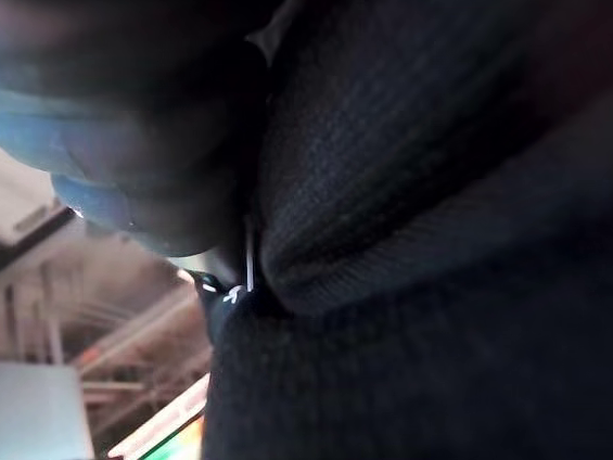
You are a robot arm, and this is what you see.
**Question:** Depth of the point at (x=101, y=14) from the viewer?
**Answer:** 0.05 meters

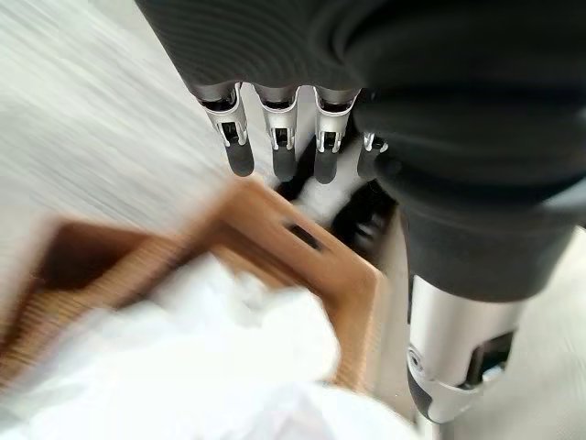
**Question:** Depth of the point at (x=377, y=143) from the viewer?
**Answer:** 0.11 meters

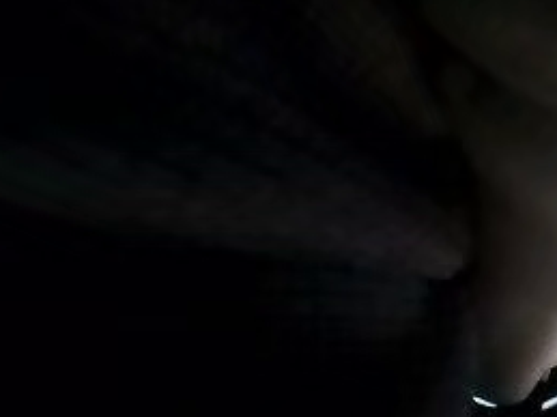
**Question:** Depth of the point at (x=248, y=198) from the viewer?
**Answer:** 0.06 meters

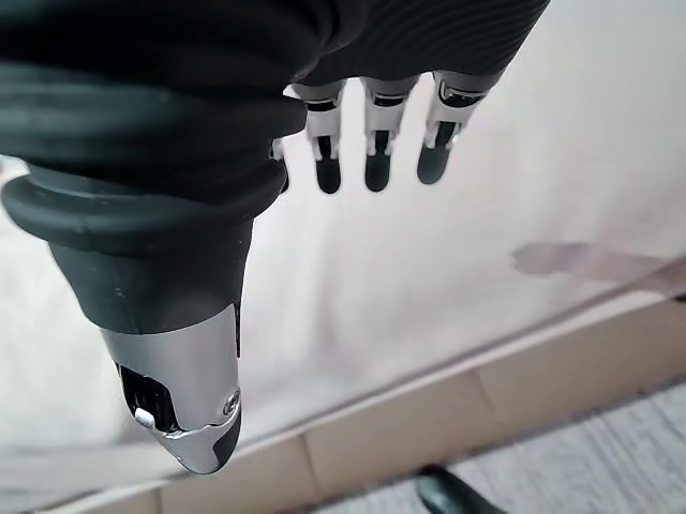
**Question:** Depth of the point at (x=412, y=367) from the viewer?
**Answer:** 0.37 meters

